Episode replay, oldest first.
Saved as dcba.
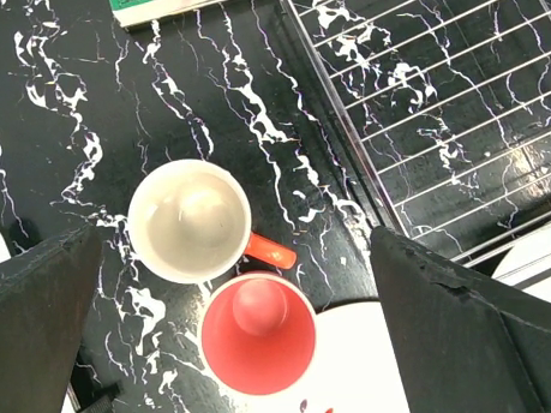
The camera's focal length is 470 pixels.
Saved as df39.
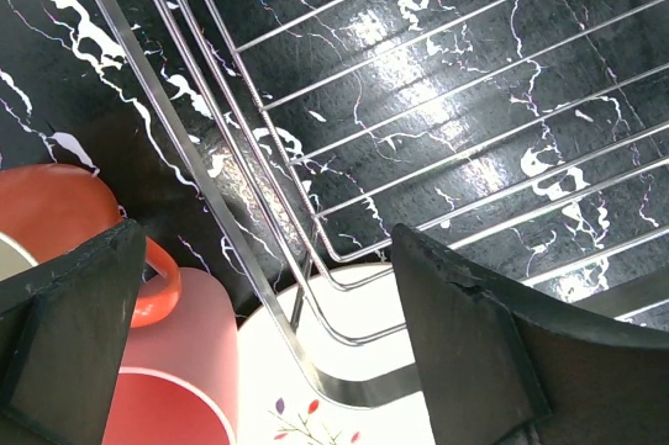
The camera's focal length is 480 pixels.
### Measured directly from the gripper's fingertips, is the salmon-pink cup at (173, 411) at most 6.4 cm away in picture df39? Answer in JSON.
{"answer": false}

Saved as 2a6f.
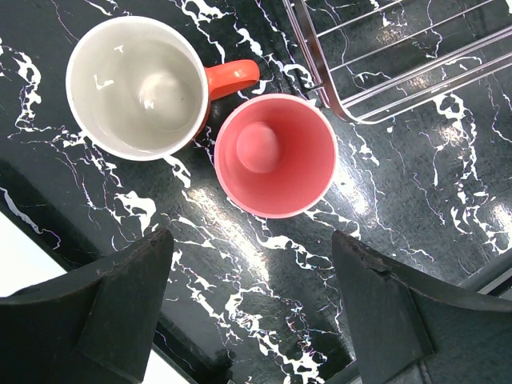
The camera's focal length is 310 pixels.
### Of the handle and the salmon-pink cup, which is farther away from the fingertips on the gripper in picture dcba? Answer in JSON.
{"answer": "salmon-pink cup"}

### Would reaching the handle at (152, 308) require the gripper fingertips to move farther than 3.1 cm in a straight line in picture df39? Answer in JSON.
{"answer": true}

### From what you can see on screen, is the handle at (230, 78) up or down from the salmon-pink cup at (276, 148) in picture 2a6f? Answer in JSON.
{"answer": "up"}

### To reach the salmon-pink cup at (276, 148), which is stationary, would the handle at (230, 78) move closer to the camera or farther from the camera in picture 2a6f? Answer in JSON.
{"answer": "farther"}

